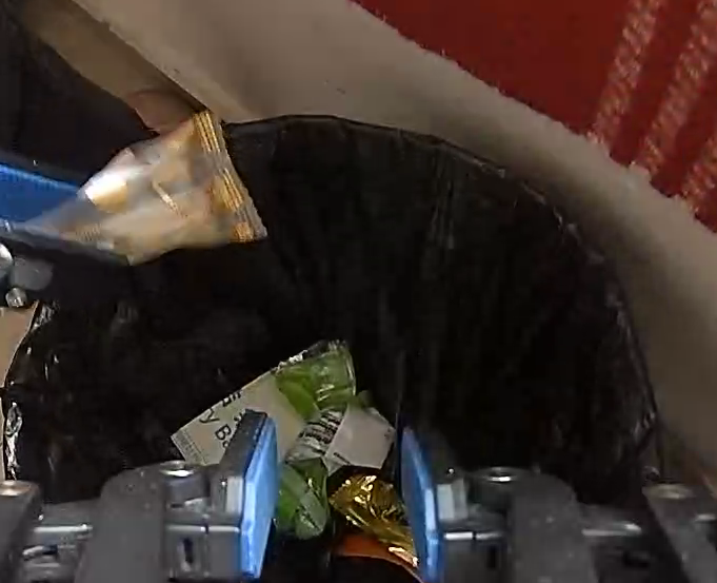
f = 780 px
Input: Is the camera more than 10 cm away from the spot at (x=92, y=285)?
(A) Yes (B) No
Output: (A)
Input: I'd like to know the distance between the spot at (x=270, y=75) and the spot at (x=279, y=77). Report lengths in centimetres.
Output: 1.4 cm
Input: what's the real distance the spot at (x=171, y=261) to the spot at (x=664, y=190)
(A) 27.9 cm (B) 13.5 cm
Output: (A)
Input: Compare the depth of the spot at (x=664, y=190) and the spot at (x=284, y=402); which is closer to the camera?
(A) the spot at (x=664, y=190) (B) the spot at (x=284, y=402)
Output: (A)
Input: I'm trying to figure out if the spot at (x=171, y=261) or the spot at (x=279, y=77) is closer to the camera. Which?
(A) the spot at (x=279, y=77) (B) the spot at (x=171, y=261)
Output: (B)
